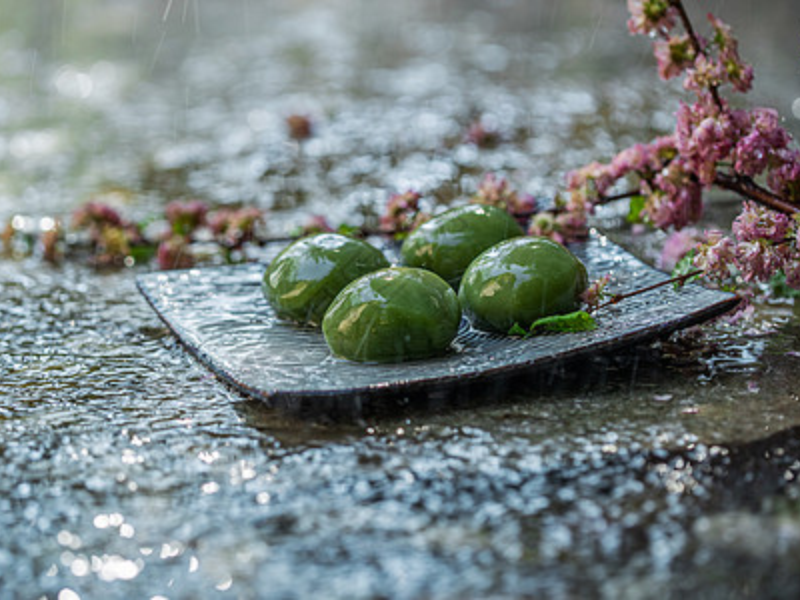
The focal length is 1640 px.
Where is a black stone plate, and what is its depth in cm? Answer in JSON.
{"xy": [349, 387], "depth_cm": 58.8}
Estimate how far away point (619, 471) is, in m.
0.555
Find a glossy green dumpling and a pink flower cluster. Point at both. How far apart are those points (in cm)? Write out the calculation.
Glossy green dumpling: pixel (393, 317), depth ≈ 61.3 cm
Pink flower cluster: pixel (107, 233), depth ≈ 85.4 cm
Gap across the image ≈ 14.8 cm
Depth gap = 85.4 − 61.3 = 24.1 cm
Straight-line distance = √(gap across the image² + depth gap²) = √(14.8² + 24.1²) = 28.3 cm
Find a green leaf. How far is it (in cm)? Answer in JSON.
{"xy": [563, 325], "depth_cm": 62.3}
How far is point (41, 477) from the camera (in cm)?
57.1
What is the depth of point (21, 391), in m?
0.647
